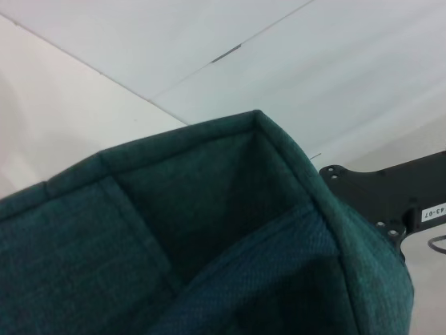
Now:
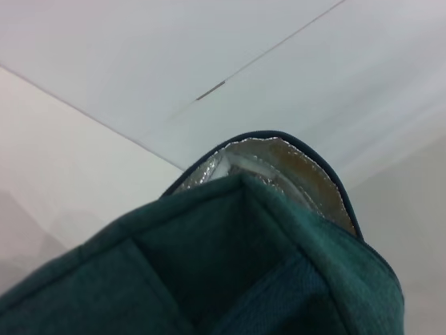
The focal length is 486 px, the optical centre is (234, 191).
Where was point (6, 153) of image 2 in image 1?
[23, 122]
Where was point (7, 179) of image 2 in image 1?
[24, 149]
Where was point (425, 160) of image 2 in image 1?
[444, 133]
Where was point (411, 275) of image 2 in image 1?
[417, 246]
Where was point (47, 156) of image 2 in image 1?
[63, 123]
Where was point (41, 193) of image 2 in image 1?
[56, 162]
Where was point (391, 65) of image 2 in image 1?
[416, 39]
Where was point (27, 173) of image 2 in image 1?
[43, 142]
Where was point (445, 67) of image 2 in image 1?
out of view
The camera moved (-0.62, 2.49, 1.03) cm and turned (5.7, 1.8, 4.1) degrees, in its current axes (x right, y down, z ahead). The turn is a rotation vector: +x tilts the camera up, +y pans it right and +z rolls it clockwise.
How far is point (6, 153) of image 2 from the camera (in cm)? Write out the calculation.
Match in image 1: (23, 122)
Lens distortion: small
Corrected for the turn = (23, 122) rotated by (-5.7, -1.8, -4.1) degrees = (4, 186)
Shift in y = 186 - 153 = 33 px
Pixels from centre = 186 - 191 = -5 px
Depth = (focal length × move down - pixels from centre × move ahead) / shift = (486 × 2.49 - (-5) × 1.03) / 33 = (1210.14 - (-5.15)) / 33 = 1215.29 / 33 = 36.8 cm
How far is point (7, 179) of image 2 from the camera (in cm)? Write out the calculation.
Match in image 1: (24, 149)
Lens distortion: small
Corrected for the turn = (24, 149) rotated by (-5.7, -1.8, -4.1) degrees = (5, 213)
Shift in y = 213 - 179 = 34 px
Pixels from centre = 213 - 191 = 22 px
Depth = (focal length × move down - pixels from centre × move ahead) / shift = (486 × 2.49 - 22 × 1.03) / 34 = (1210.14 - 22.66) / 34 = 1187.48 / 34 = 34.9 cm
